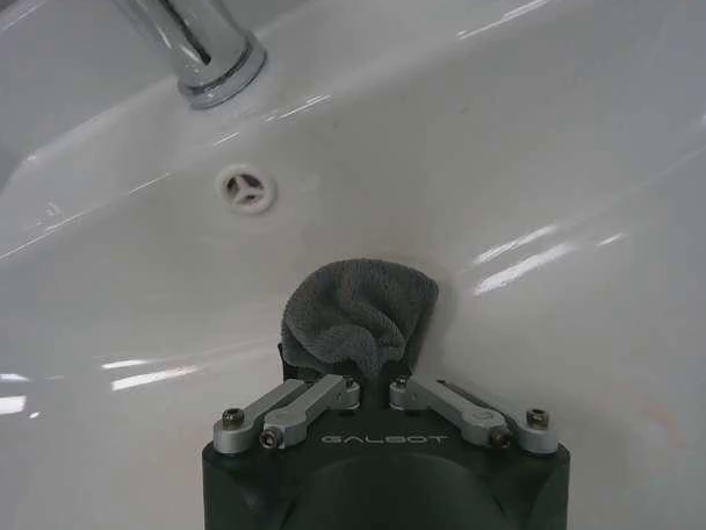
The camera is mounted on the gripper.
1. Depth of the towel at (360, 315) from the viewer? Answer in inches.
7.9 in, roughly.
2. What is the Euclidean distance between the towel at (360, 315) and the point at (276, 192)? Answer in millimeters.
It comes to 75 mm.
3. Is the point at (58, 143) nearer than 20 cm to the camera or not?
no
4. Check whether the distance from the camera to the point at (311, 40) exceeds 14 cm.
yes
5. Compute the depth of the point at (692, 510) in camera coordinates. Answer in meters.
Roughly 0.171 m.
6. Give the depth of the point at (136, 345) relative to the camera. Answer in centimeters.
That's 29.3 cm.
